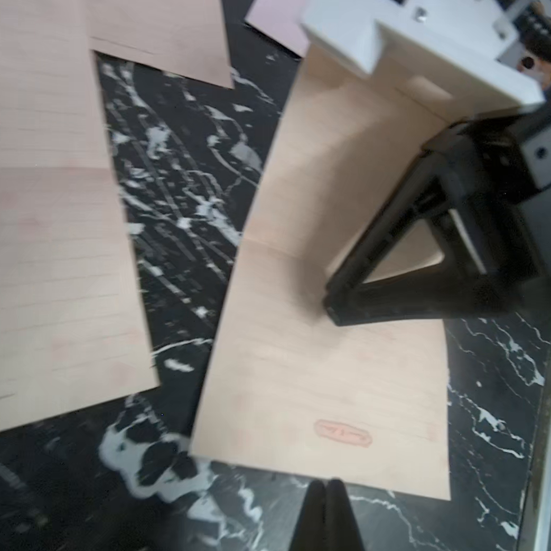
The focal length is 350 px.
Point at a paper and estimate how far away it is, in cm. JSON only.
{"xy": [157, 27], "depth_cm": 21.2}
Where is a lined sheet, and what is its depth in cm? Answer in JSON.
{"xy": [323, 400], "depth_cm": 17.7}
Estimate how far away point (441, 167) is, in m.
0.12
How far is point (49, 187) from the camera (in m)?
0.15
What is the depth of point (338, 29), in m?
0.11
